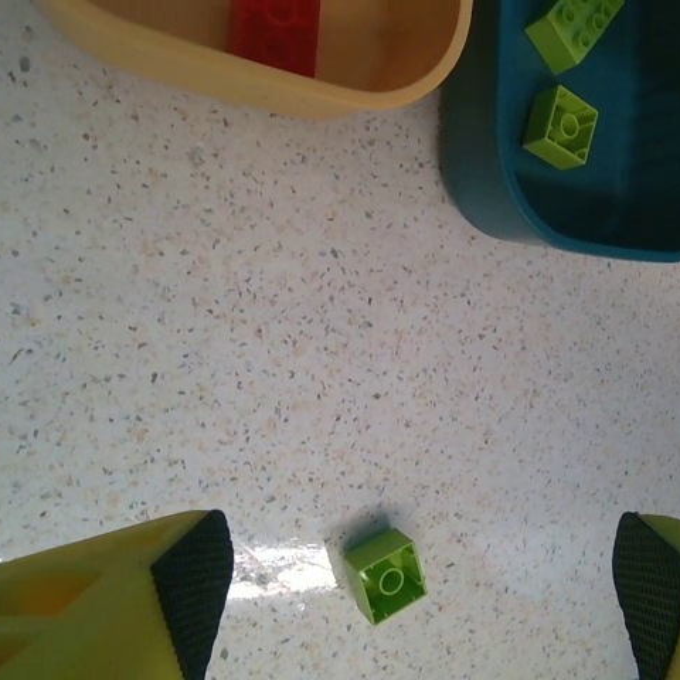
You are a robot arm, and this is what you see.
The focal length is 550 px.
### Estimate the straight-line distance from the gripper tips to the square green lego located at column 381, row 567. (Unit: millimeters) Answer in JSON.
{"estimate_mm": 190}

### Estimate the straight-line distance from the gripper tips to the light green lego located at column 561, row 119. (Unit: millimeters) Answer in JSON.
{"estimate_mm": 267}

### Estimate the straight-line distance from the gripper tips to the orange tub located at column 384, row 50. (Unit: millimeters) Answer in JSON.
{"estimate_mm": 236}

